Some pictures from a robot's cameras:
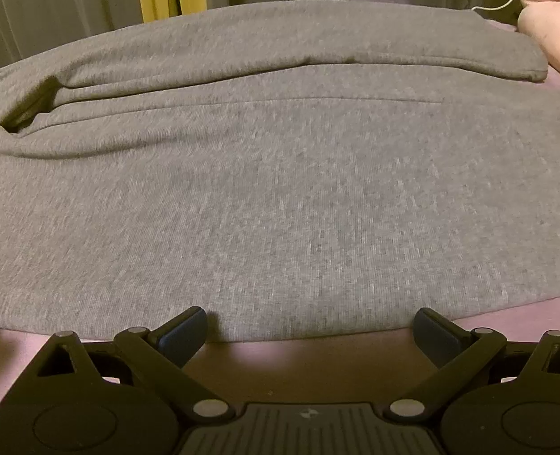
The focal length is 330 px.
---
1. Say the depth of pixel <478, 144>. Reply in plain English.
Estimated at 21.5 centimetres.
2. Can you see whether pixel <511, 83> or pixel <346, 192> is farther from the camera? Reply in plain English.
Pixel <511, 83>.
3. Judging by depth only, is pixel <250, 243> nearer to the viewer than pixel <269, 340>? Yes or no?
No.
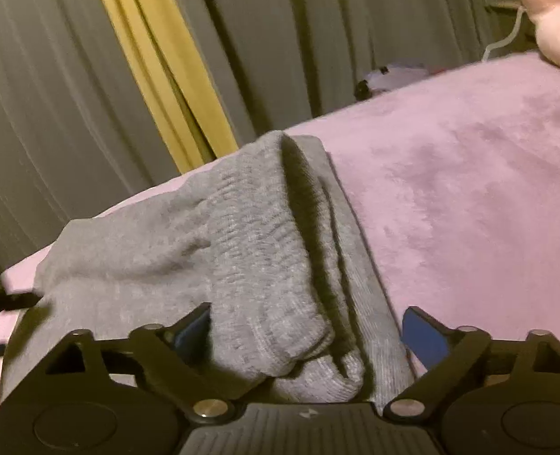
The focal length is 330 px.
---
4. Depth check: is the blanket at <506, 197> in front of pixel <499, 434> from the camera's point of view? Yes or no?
No.
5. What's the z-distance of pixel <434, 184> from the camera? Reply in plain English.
23.2 centimetres or so.
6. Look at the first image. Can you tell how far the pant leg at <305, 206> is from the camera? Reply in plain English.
Roughly 18.8 centimetres from the viewpoint.
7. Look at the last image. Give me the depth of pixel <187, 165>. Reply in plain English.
I'd say 115.0 centimetres.
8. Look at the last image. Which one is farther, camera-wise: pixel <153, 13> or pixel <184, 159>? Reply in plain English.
Pixel <184, 159> is further away.
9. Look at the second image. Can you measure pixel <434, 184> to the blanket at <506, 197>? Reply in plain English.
I'd say 5.8 centimetres.
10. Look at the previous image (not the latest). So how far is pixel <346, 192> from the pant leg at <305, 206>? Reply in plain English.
Close to 2.6 centimetres.
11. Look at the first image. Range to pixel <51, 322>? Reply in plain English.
14.9 centimetres from the camera.
